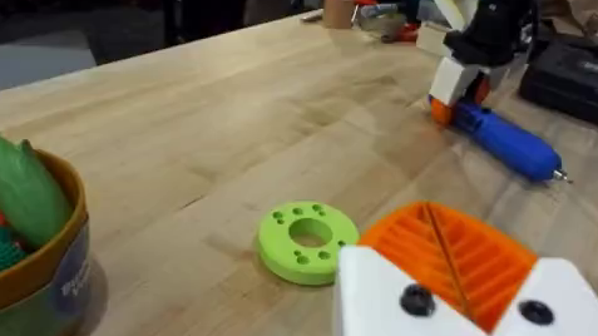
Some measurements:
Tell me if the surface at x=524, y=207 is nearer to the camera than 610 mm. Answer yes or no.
yes

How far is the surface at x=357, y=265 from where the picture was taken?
~99 mm

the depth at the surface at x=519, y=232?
~441 mm

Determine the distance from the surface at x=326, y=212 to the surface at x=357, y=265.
~309 mm

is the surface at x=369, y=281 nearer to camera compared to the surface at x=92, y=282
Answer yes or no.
yes

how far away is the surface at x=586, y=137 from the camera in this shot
~628 mm

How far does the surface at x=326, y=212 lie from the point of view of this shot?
~407 mm

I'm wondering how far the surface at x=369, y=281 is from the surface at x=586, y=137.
~664 mm

